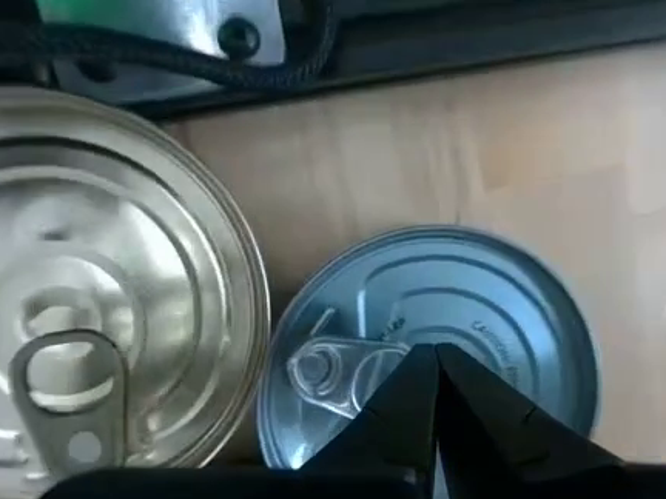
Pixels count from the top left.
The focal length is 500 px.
What forward distance along the approach axis separates the fingertips from the blue tin @ <491, 316>? Reply in plain English.
=> Approximately 3.1cm.
To center the gold tin @ <67, 293> on the gripper's axis, what sideways and vertical motion is required? Reply in plain English.
=> The move is 9.5cm to the left and 0.9cm up.
The blue tin @ <491, 316>, relative to the gripper: left side or right side? Reply in plain English.
=> Looks like right.
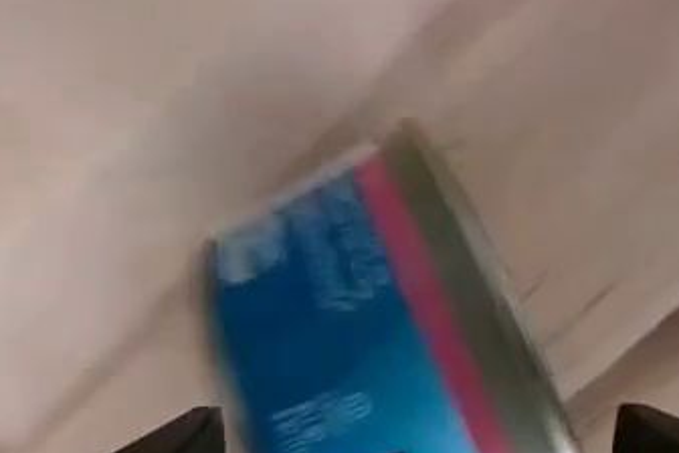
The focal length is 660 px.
To center the blue-and-red paper label @ <384, 393> on the gripper's axis, what sideways and vertical motion is required? Reply in plain English.
=> The move is 0.8cm to the left and 1.2cm up.
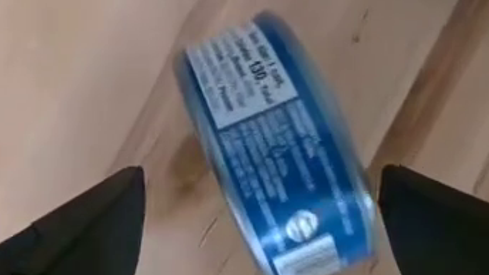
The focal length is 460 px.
To center the blue tin @ <277, 153> on the gripper's axis, what sideways and vertical motion is required? Reply in plain English.
=> The move is 0.2cm to the right and 0.5cm up.
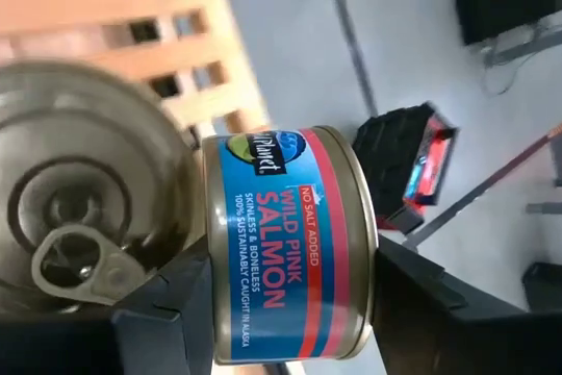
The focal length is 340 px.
To center the rims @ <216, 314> on the gripper's axis, what sideways and vertical motion is required? Reply in plain English.
=> The move is 2.2cm to the left and 0.3cm down.
